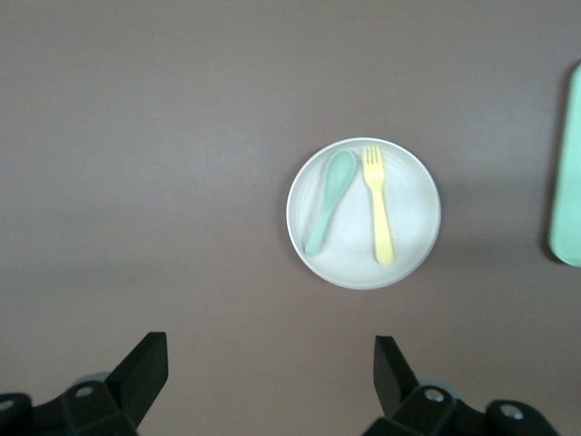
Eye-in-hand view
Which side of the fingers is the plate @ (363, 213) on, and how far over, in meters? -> 0.11 m to the right
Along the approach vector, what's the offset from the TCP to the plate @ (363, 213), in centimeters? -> 33 cm
